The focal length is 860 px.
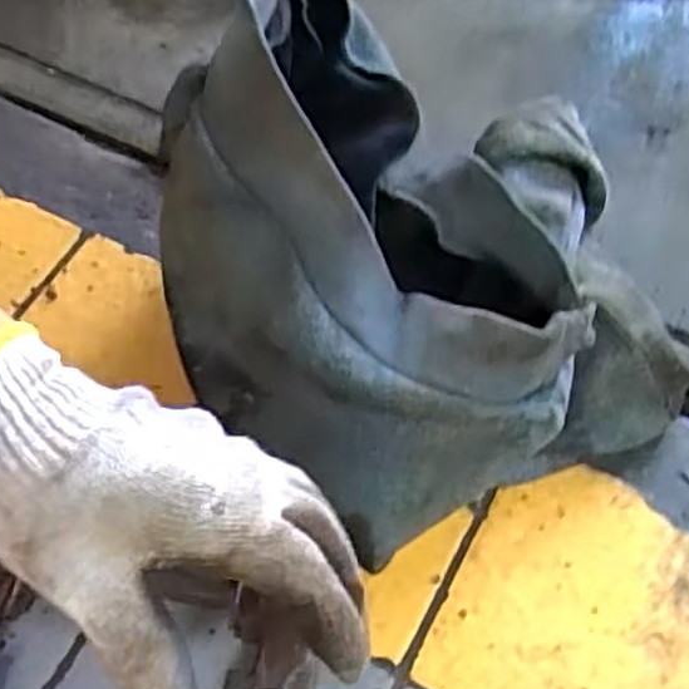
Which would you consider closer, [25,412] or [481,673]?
[25,412]

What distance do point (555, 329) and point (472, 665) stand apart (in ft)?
0.573

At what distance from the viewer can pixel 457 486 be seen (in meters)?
0.428

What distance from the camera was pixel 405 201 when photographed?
46.5cm

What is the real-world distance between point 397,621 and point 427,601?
1.9 cm

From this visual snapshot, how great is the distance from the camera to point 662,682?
42.5cm

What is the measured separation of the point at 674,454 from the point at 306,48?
1.011 ft

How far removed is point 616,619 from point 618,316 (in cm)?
16.0

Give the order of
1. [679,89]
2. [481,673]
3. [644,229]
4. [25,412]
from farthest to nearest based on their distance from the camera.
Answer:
[679,89] > [644,229] > [481,673] > [25,412]

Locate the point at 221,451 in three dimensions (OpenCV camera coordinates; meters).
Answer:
(-0.050, 0.043, 0.348)

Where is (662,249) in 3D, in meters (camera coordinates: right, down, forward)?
(0.215, -0.064, 0.580)

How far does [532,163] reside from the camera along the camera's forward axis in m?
0.508

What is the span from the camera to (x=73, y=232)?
571 mm

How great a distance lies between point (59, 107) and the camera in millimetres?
670

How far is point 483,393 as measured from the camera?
16.53 inches

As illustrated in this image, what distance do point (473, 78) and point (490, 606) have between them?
1.337 feet

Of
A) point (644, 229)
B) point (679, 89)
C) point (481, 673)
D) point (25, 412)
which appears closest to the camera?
point (25, 412)

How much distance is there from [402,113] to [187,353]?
0.560 ft

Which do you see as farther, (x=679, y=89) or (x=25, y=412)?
(x=679, y=89)

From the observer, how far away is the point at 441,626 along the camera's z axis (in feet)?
1.450

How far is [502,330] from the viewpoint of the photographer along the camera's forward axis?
417 mm

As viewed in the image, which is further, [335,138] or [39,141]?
[39,141]

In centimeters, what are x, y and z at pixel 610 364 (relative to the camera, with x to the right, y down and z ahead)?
(14.5, 1.1, 46.7)
